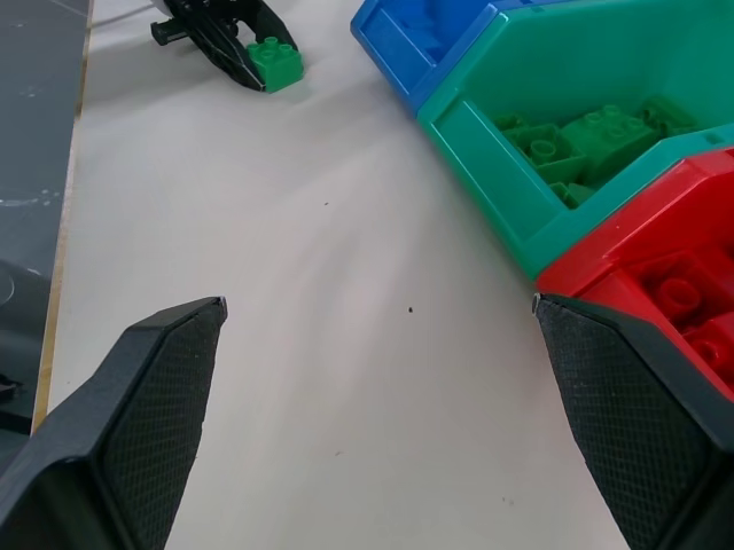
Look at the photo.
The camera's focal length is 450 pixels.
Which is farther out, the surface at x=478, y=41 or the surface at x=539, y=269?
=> the surface at x=478, y=41
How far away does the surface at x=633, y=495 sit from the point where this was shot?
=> 68 mm
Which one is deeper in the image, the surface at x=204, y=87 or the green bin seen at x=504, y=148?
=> the surface at x=204, y=87
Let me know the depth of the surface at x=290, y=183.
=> 280 mm
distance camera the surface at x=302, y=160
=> 294 mm
